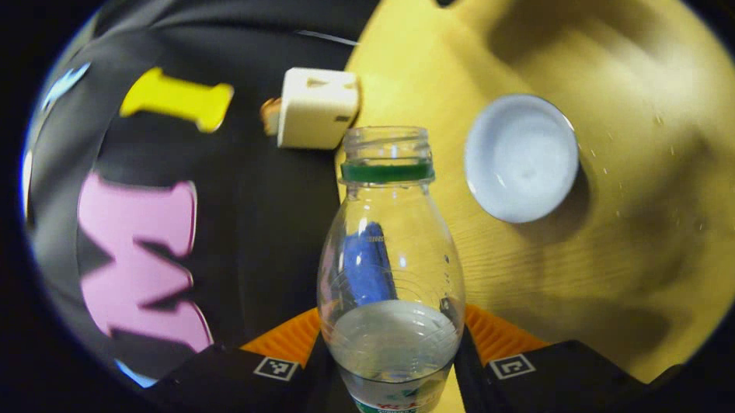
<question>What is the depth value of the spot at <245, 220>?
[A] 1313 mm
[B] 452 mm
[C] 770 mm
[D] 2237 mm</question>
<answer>[B]</answer>
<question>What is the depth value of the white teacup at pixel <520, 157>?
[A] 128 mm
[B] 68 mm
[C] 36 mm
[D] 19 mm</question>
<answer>[A]</answer>
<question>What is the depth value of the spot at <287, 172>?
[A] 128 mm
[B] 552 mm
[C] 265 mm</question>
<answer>[B]</answer>
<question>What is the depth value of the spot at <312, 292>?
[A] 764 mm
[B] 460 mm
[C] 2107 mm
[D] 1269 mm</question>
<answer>[B]</answer>
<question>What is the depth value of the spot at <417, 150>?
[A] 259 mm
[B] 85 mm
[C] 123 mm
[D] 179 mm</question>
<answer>[B]</answer>
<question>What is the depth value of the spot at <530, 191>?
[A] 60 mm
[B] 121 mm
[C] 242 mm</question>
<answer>[B]</answer>
